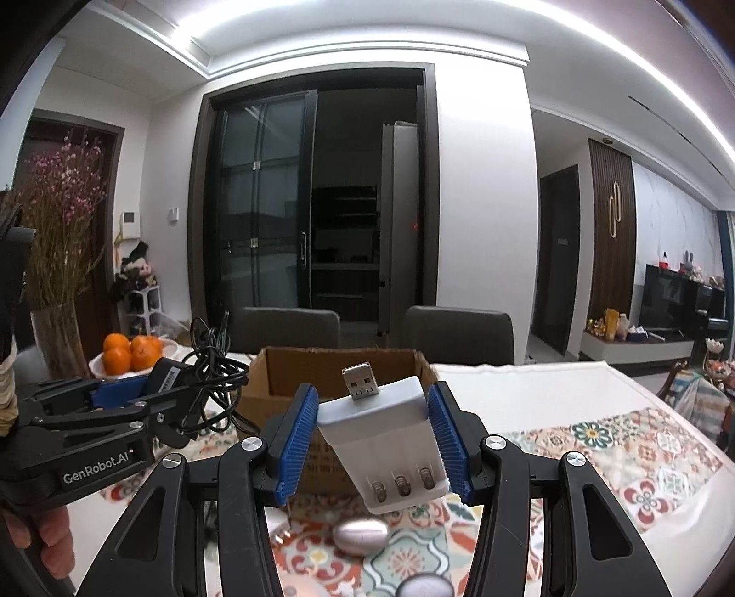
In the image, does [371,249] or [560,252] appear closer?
[560,252]

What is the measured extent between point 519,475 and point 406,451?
6.3 cm

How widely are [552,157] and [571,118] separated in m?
1.09

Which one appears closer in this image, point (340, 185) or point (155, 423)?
point (155, 423)

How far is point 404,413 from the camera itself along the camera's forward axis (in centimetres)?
10.9

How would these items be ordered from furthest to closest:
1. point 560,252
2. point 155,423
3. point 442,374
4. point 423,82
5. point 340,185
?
point 340,185 → point 560,252 → point 423,82 → point 442,374 → point 155,423

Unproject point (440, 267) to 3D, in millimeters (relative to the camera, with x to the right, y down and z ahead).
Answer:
(363, -254, 1446)

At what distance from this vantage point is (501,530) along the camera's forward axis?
0.04 m

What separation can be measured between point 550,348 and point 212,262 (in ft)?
11.13

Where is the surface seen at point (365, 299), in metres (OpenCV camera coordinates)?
(-0.070, -0.201, 3.420)

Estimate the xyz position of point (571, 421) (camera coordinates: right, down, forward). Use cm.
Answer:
(38.6, 20.4, 42.1)

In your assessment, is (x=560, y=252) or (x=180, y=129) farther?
(x=560, y=252)

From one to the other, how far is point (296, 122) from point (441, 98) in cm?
87.2

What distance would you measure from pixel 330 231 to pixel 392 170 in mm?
1957

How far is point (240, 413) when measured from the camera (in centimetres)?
26.3

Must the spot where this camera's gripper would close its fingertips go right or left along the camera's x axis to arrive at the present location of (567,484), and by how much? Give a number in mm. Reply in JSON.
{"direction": "right", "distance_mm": 52}

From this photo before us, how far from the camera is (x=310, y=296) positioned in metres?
1.65

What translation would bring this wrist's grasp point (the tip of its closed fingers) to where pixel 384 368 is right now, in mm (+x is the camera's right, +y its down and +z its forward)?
(17, 37, 272)

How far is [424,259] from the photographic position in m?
1.46

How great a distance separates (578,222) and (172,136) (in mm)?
3670

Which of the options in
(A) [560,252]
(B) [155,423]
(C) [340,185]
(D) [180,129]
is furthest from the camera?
(C) [340,185]

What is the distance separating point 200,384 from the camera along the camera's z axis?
14.1cm

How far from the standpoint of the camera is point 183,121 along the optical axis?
1.29m

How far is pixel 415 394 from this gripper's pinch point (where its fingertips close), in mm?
26

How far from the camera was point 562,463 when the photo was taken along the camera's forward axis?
0.06 m

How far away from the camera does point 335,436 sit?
11.0 cm

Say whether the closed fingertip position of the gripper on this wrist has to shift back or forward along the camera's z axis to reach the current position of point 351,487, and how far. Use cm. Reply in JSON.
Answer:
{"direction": "forward", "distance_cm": 16.6}
